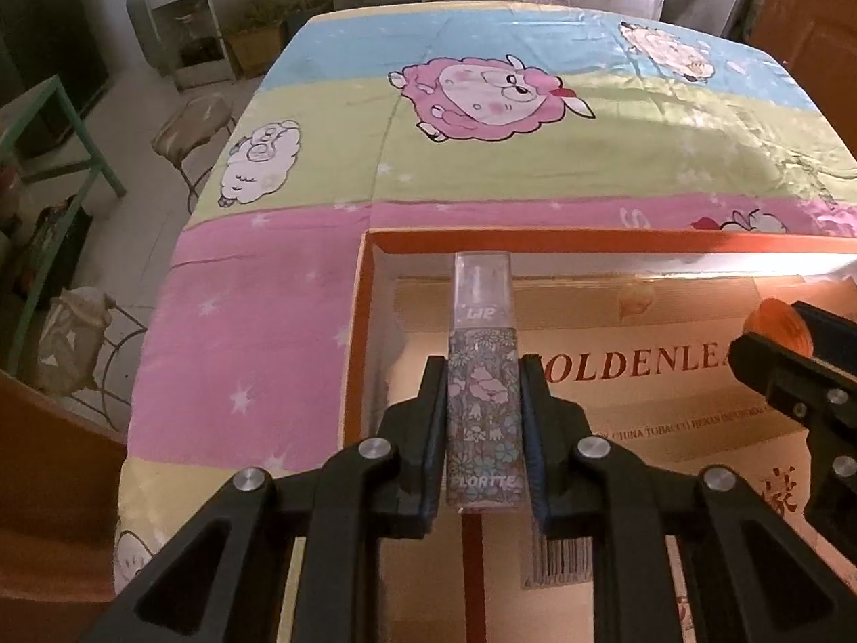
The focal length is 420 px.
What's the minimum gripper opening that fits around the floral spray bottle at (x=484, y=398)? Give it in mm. 19 mm
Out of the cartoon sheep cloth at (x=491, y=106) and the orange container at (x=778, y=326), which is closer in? The orange container
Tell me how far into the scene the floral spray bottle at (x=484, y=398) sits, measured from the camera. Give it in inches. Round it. 4 in
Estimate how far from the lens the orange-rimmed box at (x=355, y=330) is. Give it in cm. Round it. 13 cm
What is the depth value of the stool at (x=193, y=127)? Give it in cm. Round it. 81 cm
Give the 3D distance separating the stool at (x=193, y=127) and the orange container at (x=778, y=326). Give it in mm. 1134 mm
